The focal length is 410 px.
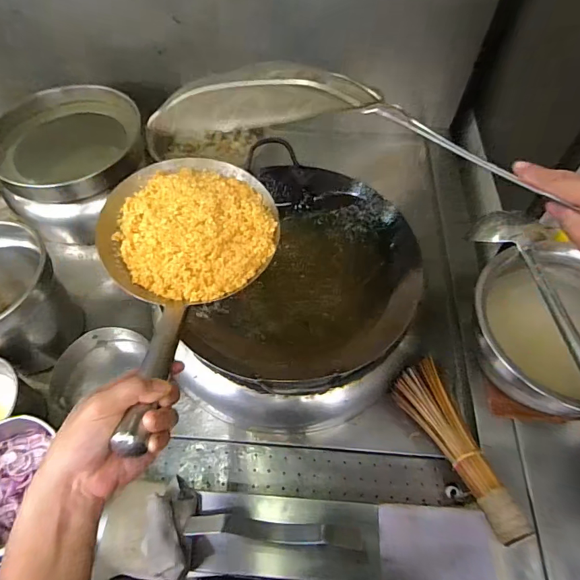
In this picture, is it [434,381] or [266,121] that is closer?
[266,121]

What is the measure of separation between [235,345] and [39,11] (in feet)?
3.139

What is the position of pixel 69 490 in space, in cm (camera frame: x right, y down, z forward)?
(-17.9, 16.3, 32.5)

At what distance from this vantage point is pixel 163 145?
105.4 centimetres

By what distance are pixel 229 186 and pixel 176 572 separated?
1.735 feet

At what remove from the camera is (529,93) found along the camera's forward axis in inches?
34.59

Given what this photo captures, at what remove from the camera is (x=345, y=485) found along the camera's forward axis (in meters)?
0.669

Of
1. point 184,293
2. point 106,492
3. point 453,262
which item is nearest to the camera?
point 106,492

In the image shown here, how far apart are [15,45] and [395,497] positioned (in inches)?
53.28

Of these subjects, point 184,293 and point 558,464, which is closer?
point 184,293

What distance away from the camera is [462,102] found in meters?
1.150

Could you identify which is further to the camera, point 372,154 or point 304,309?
point 372,154

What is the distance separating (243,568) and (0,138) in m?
1.004

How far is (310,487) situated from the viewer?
0.670 m

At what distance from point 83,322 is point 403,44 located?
93.4 cm

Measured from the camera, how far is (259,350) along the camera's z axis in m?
0.641

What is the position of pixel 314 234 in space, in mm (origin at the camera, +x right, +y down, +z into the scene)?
(47, -106, 796)

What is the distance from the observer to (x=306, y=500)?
0.627 metres

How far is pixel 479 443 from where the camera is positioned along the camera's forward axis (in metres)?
0.683

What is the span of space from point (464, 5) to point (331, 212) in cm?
52.8

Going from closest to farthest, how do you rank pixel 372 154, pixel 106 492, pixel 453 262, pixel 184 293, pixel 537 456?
pixel 106 492
pixel 184 293
pixel 537 456
pixel 453 262
pixel 372 154

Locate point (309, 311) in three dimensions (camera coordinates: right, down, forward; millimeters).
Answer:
(33, 38, 710)

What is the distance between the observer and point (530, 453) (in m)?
0.666
